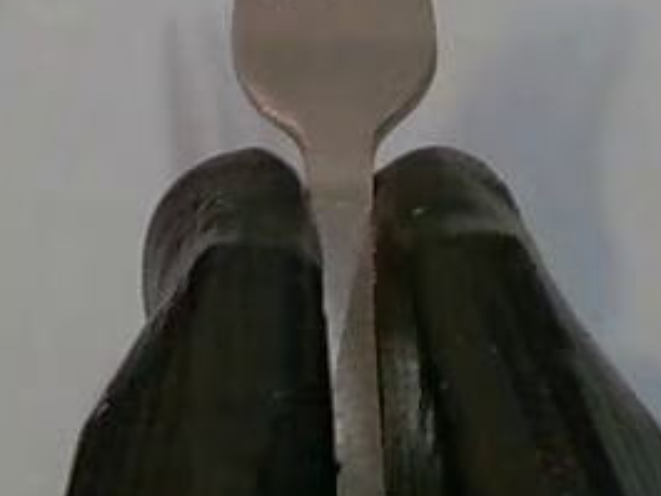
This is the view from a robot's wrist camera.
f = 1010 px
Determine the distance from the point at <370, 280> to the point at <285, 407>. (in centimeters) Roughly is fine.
I'd say 3 centimeters.
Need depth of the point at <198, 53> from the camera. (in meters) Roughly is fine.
About 0.16 meters from the camera.
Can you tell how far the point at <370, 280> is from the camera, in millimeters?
Close to 97 millimeters.
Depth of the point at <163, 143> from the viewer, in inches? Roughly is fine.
Roughly 6 inches from the viewpoint.
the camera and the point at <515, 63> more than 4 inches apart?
Yes.
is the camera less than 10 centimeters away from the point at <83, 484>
Yes.
